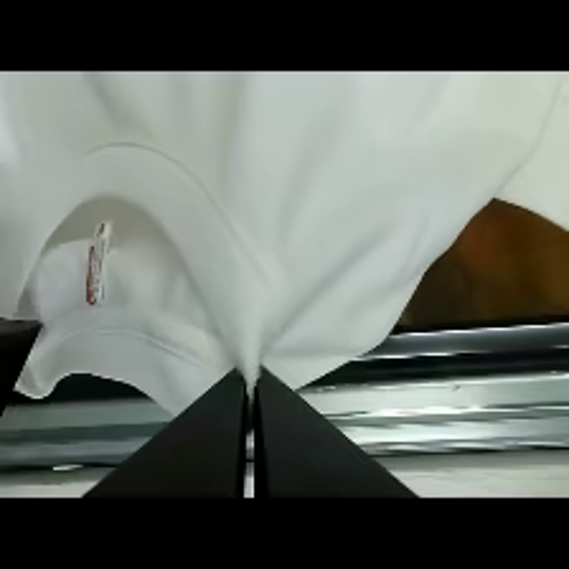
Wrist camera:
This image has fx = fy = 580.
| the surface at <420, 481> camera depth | 30 cm |
